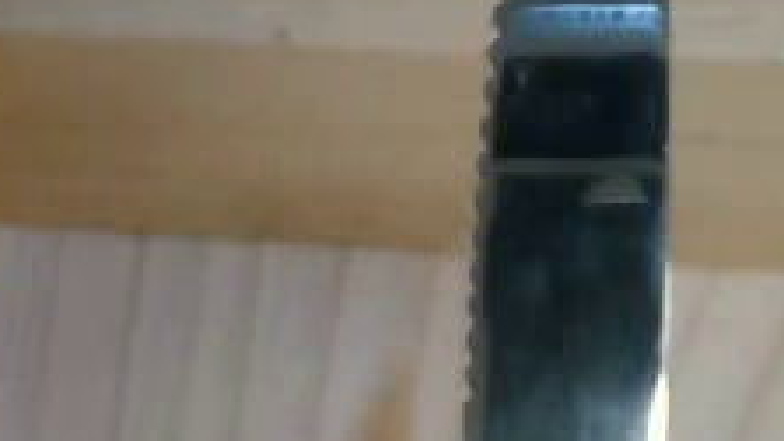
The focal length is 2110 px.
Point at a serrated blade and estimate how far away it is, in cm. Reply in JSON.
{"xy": [572, 225], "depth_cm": 16.1}
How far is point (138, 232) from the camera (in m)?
0.445
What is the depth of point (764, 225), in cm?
38.8
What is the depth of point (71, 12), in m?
0.349
